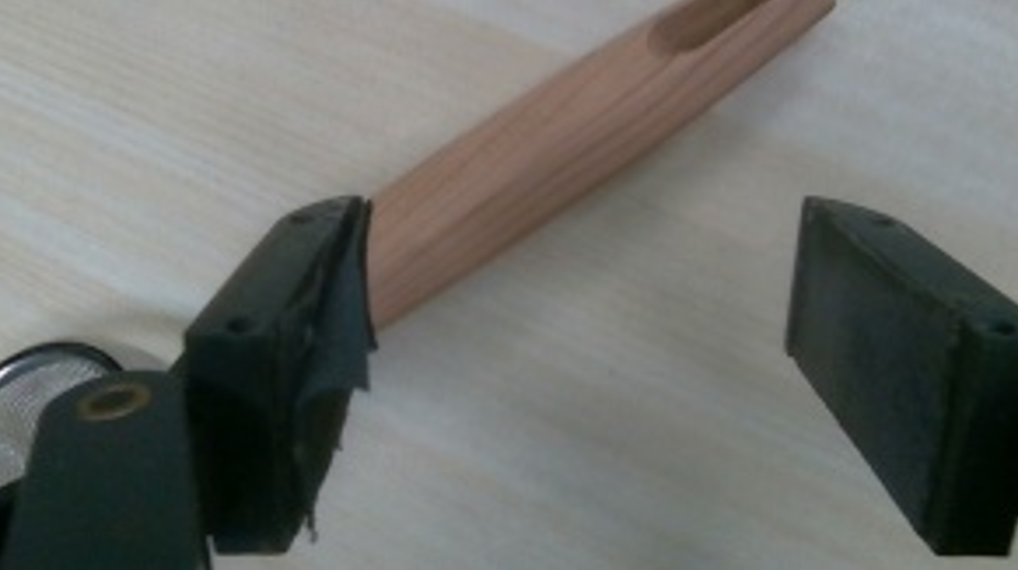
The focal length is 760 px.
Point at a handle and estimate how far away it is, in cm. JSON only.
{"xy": [512, 169], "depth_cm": 13.2}
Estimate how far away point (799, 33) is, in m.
0.13
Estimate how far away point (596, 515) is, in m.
0.15
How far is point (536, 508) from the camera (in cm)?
15.1
